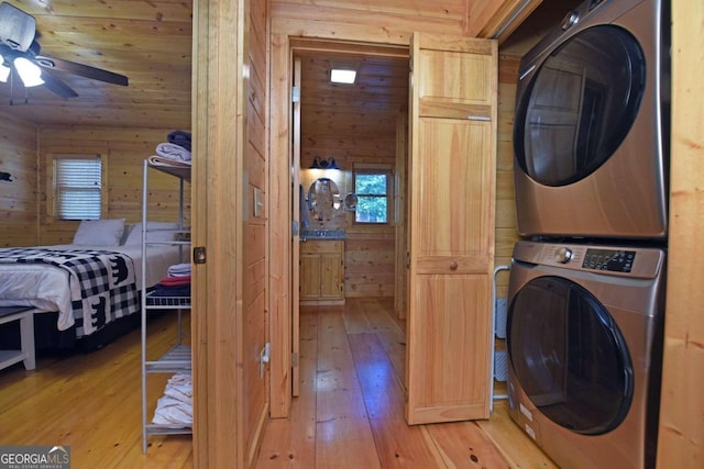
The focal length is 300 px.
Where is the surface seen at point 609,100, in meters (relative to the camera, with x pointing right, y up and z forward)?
(0.87, 0.45, 1.02)

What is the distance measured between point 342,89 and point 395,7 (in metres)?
1.56

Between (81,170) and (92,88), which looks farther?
(81,170)

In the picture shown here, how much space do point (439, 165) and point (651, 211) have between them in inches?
33.0

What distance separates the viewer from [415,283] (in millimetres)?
1559

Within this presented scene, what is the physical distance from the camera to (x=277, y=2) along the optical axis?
5.23 ft

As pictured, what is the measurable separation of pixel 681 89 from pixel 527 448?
1.50m

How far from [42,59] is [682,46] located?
133 inches

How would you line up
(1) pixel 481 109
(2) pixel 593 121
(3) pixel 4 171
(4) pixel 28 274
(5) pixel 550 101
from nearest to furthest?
1. (2) pixel 593 121
2. (5) pixel 550 101
3. (1) pixel 481 109
4. (4) pixel 28 274
5. (3) pixel 4 171

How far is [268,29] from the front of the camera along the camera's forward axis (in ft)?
5.16

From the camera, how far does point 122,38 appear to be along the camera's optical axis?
2.59 m

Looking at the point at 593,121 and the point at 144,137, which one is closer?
the point at 593,121

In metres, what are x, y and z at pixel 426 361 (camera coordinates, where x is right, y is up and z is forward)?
(0.38, -0.66, 1.57)

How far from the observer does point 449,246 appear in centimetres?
158

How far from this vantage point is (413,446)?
56.1 inches

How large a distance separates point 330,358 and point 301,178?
113 inches

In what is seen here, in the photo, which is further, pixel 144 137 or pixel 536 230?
pixel 144 137

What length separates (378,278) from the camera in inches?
185

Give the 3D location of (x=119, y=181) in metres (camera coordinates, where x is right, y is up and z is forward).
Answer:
(-3.46, 0.78, 4.51)

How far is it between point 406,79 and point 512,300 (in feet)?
7.87

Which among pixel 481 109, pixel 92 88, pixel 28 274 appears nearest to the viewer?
pixel 481 109

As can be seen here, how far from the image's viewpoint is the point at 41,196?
14.7 ft

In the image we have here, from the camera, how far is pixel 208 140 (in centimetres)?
108
